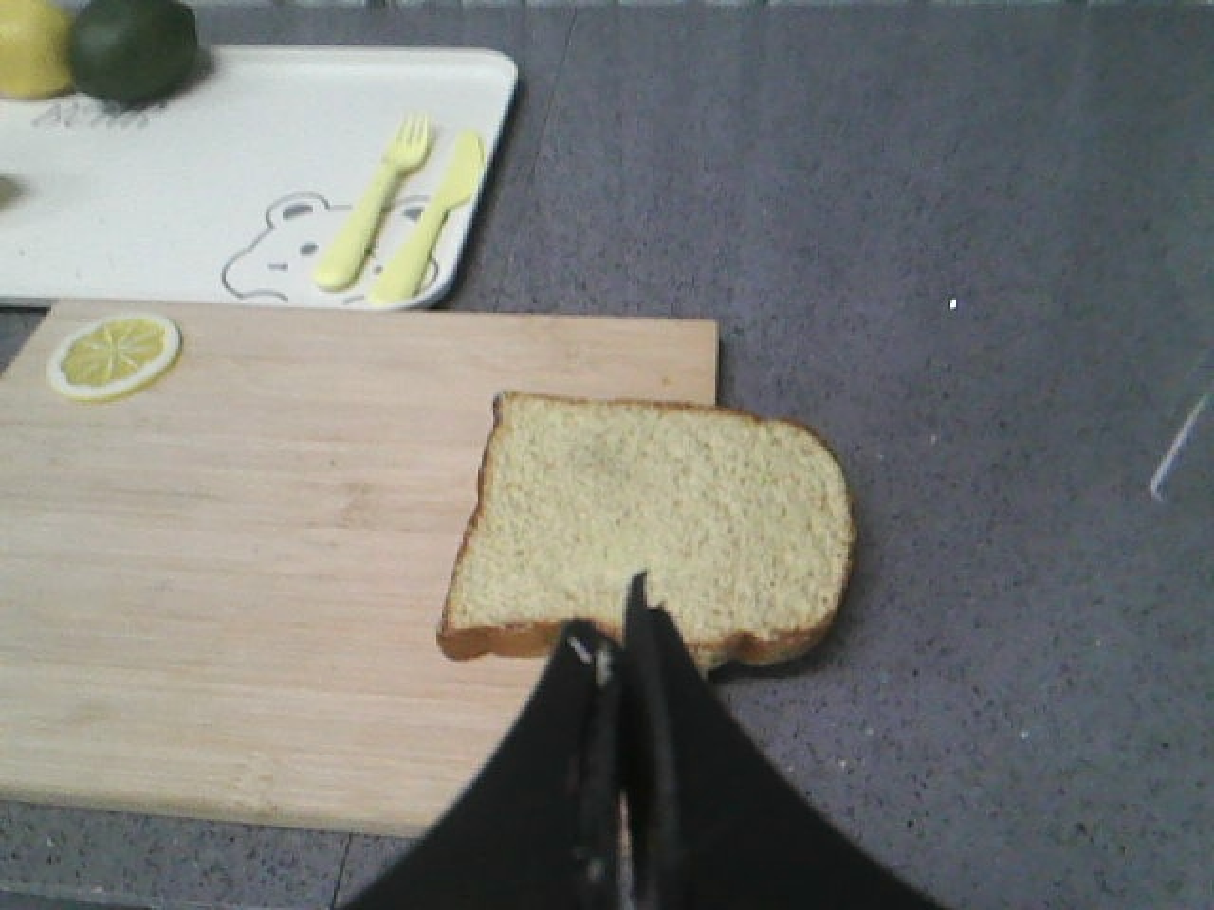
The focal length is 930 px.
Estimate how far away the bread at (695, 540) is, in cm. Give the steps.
True span ≈ 13.8 cm
Edge pixels: (469, 524), (851, 551)
Apparent span = sqrt((851 - 469)^2 + (551 - 524)^2) = 383 px
Distance = focal length * true span / apparent span = 930 * 13.8 / 383 = 33.5 cm
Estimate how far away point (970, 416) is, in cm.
40.9
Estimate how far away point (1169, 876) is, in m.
0.285
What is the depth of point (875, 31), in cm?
65.3
